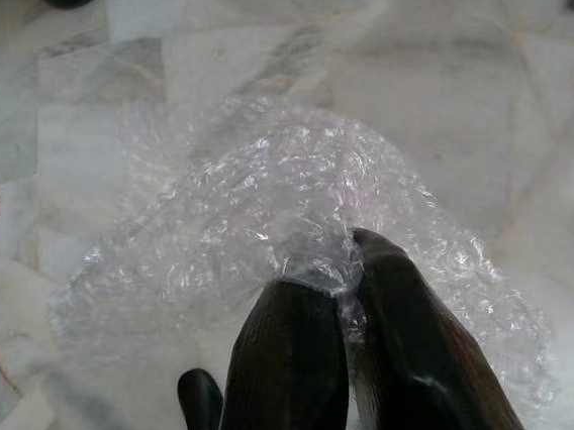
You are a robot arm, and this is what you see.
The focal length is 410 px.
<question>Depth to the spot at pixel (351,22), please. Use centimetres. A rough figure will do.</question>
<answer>81 centimetres</answer>
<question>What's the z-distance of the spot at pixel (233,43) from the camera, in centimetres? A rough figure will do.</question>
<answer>85 centimetres</answer>
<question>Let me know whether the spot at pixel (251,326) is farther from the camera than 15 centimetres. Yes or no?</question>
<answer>no</answer>
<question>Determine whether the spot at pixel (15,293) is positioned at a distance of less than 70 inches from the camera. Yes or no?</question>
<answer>yes</answer>
